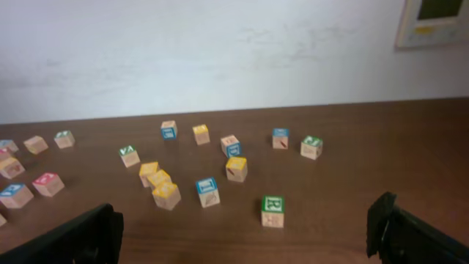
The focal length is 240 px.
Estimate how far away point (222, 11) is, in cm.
54.3
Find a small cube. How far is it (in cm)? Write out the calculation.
Location: (311, 144)
Opposite edges: (301, 145), (321, 150)
Size in the image = √((321 - 301)² + (150 - 145)²) = 21 px
True size ≈ 3.9 cm
Depth = focal length · true size / size in the image = 240 · 3.9 / 21 = 44.6 cm
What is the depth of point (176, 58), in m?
0.607
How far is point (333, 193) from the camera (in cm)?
38.0
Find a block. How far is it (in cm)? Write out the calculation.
Location: (272, 212)
Opposite edges: (272, 226), (273, 195)
Size in the image = √((273 - 272)² + (226 - 195)²) = 31 px
True size ≈ 4.3 cm
Depth = focal length · true size / size in the image = 240 · 4.3 / 31 = 33.3 cm
